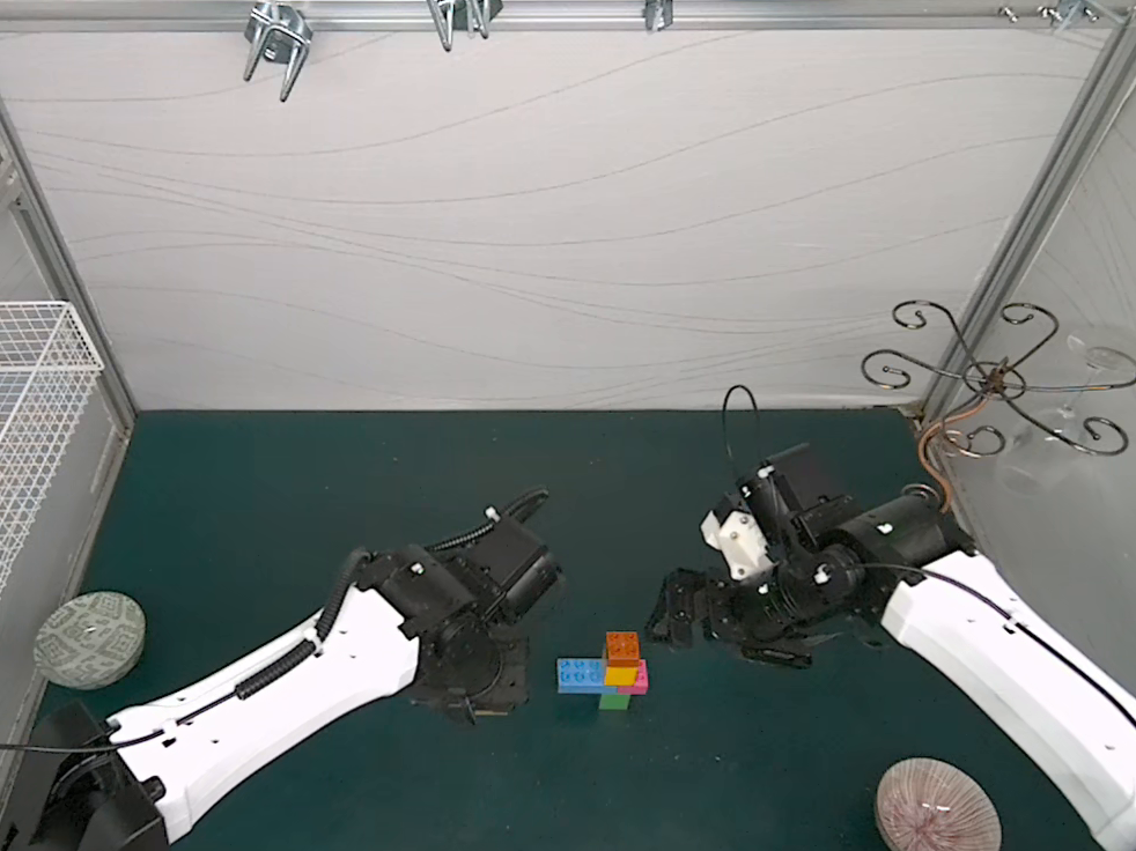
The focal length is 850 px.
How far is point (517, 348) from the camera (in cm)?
120.0
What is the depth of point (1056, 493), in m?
0.93
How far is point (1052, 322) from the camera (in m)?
0.87
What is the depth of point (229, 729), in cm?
46.5
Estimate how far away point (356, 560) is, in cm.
55.9
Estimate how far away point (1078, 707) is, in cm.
46.9
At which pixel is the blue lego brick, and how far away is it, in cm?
(570, 675), 90.7 cm
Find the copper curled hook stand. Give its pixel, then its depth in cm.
(1011, 374), 83.0 cm
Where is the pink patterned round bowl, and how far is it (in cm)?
(934, 815), 85.0 cm
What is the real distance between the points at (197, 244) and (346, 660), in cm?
73.9
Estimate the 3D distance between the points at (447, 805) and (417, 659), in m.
0.40
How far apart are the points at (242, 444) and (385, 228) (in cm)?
37.9
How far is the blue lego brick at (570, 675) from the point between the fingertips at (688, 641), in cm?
16.1
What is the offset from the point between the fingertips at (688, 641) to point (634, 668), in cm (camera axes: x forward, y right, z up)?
7.5, -3.9, -4.2
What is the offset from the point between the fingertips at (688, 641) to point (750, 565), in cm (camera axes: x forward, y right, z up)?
-7.0, 3.7, 7.7
